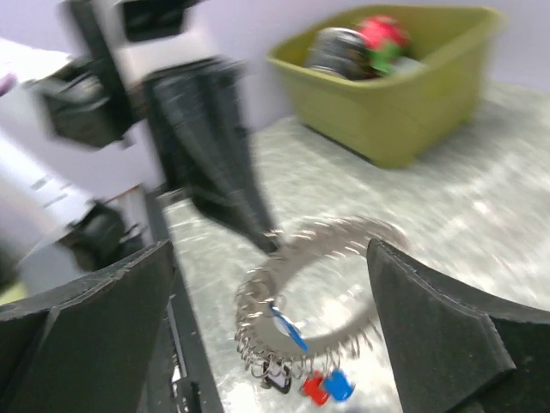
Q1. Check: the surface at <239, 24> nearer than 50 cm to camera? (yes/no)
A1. No.

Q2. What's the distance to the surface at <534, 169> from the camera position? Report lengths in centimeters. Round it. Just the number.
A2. 48

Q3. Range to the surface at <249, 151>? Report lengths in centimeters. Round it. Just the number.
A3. 22

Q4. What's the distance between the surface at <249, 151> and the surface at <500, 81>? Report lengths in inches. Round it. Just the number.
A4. 26

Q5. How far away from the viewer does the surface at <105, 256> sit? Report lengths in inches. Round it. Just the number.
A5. 19

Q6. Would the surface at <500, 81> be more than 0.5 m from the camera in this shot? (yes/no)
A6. Yes.

